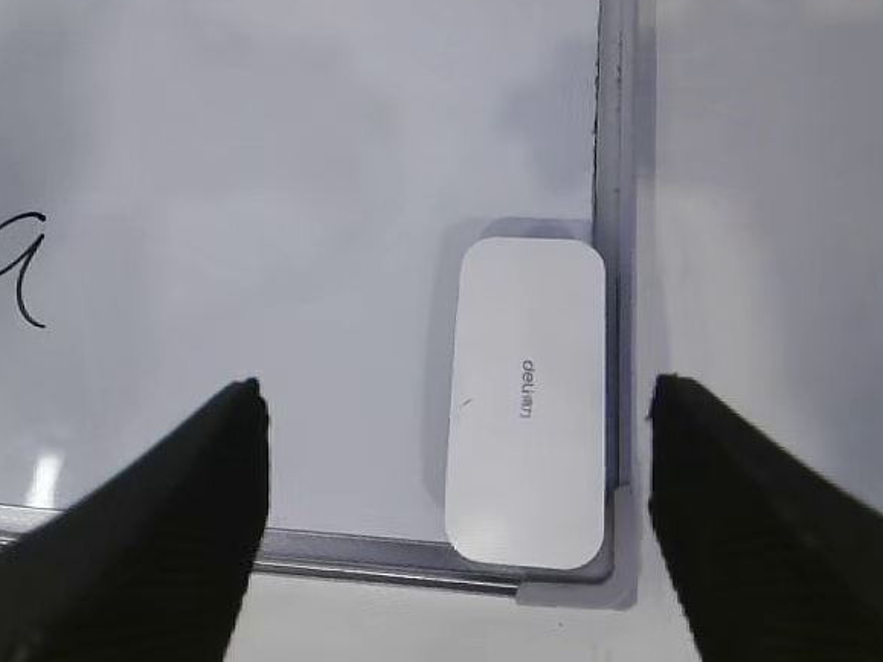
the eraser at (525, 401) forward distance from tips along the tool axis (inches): 6.0
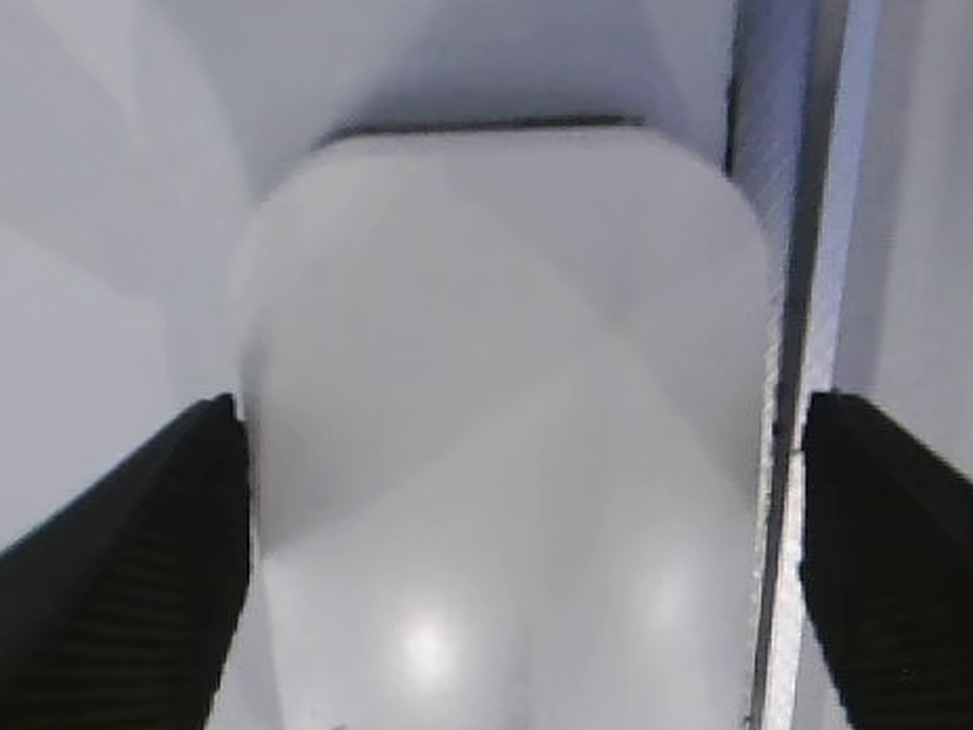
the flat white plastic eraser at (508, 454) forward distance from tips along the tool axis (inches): 0.2
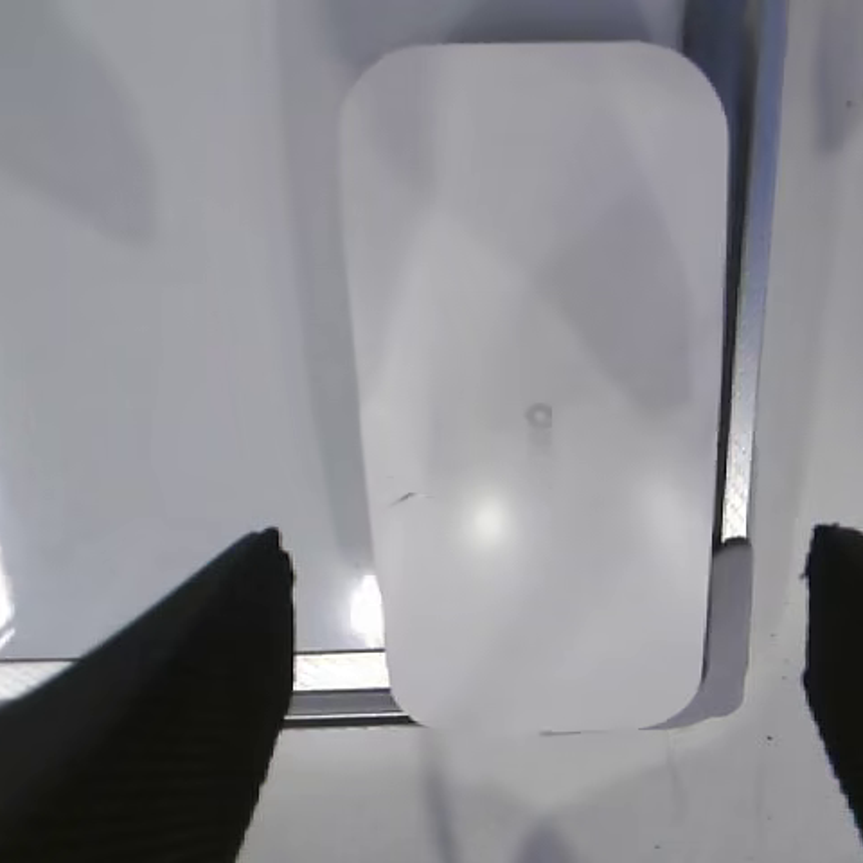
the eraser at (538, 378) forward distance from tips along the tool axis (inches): 1.6
